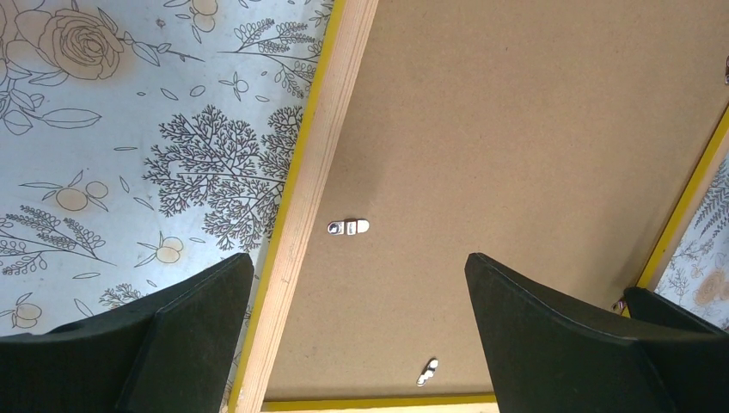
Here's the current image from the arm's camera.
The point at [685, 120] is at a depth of 287 millimetres.
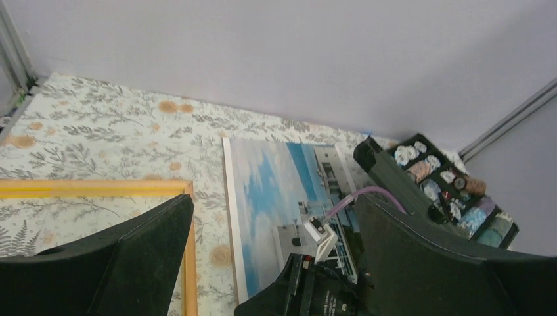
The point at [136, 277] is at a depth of 89 millimetres.
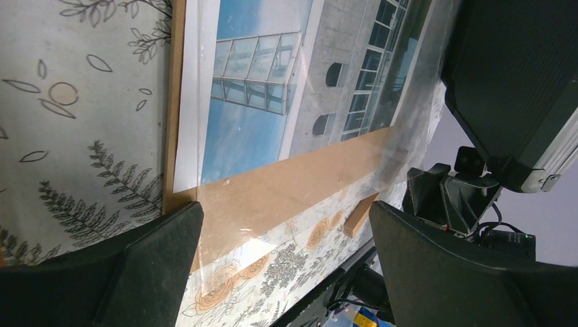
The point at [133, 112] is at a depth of 109 millimetres.
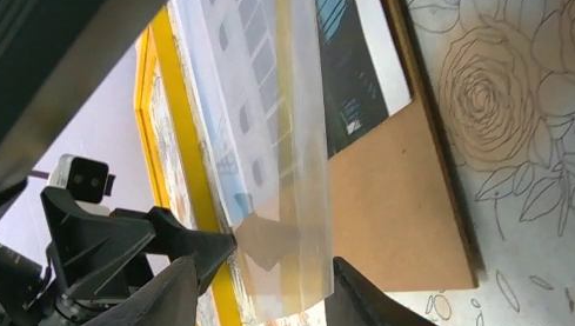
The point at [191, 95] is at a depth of 493 millimetres.
